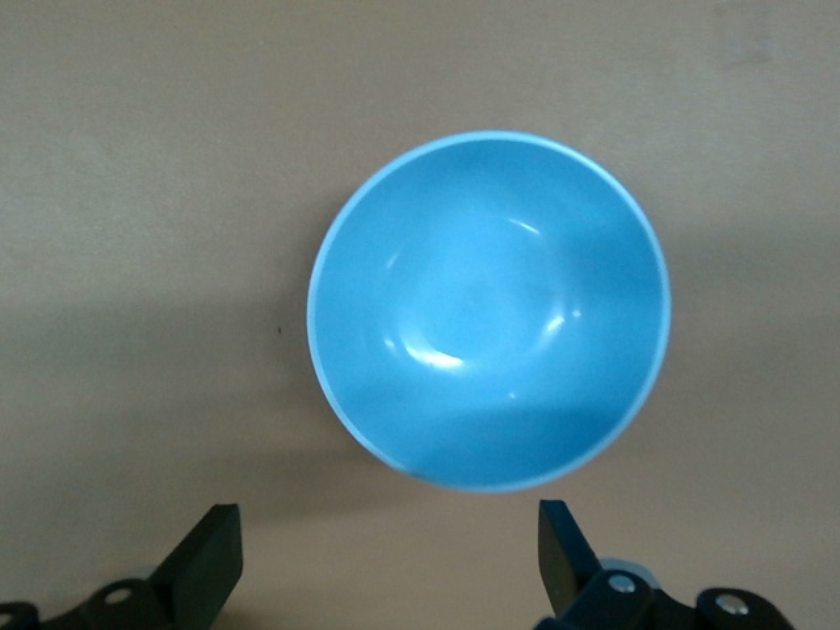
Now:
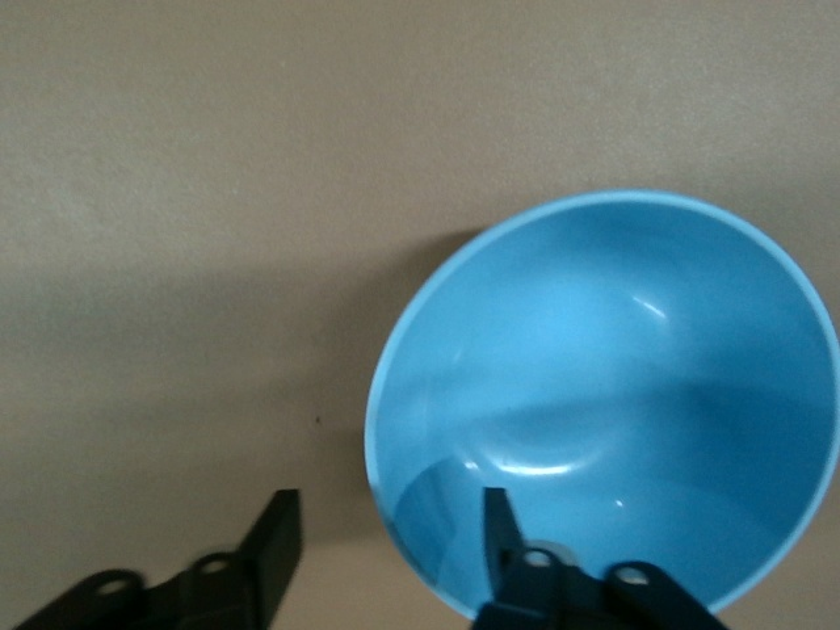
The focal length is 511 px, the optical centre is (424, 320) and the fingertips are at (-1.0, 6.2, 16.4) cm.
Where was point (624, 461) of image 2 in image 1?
[515, 353]
